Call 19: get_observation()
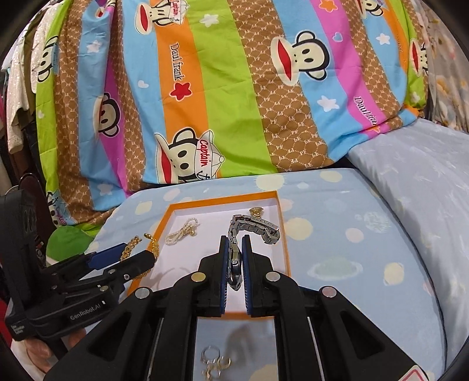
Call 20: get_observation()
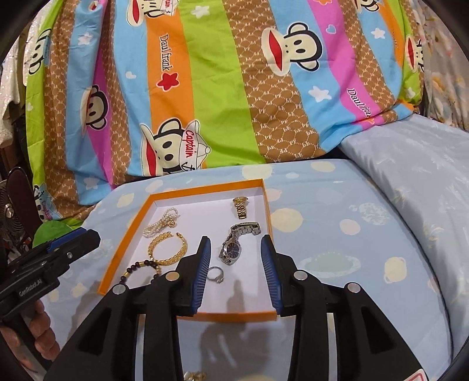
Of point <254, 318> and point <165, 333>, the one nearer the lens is point <165, 333>.
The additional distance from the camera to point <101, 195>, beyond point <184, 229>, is 262 mm.
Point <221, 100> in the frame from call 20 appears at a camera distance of 430 mm.
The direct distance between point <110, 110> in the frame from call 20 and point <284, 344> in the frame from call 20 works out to 795 mm.
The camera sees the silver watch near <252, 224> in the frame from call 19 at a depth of 142 mm.
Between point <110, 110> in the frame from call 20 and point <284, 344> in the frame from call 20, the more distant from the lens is point <110, 110> in the frame from call 20.
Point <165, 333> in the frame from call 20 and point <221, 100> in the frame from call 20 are 489 mm apart.
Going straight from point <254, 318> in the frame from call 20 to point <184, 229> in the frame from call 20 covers 175 mm.
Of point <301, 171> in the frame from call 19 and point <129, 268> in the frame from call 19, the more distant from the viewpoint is point <301, 171> in the frame from call 19.
